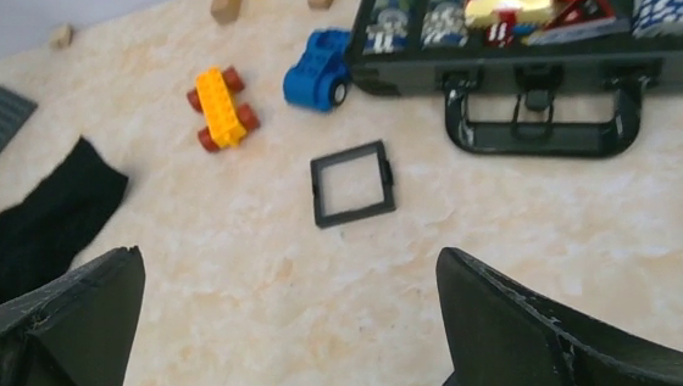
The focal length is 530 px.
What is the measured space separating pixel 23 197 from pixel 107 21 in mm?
298

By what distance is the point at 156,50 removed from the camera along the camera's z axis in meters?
0.677

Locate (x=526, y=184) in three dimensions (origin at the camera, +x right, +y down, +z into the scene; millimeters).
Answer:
(142, -7, 420)

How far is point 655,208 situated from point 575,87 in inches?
4.15

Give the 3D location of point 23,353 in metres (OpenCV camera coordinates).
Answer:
(-0.051, 0.026, 0.081)

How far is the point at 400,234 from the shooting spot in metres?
0.435

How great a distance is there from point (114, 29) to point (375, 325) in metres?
0.595

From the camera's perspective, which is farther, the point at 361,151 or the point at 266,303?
the point at 361,151

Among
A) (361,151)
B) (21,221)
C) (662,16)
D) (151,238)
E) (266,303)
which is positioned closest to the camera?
(662,16)

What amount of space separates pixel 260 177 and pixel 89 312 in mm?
410

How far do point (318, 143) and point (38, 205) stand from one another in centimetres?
32.3

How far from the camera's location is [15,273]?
502 millimetres

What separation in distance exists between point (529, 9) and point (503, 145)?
0.104m

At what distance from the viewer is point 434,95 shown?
1.600 feet

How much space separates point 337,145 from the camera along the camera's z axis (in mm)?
500

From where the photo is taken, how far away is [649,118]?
1.350ft

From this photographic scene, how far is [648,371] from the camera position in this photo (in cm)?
7.0

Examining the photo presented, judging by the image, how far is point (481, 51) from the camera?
0.426 m

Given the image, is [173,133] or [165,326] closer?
[165,326]

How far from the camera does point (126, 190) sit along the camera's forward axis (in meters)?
0.570

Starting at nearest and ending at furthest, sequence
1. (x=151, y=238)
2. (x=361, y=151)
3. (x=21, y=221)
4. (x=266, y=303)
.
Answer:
(x=266, y=303)
(x=361, y=151)
(x=151, y=238)
(x=21, y=221)

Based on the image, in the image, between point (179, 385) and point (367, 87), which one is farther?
point (367, 87)

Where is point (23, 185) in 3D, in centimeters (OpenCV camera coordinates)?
(-40.6, -0.9, 63.9)
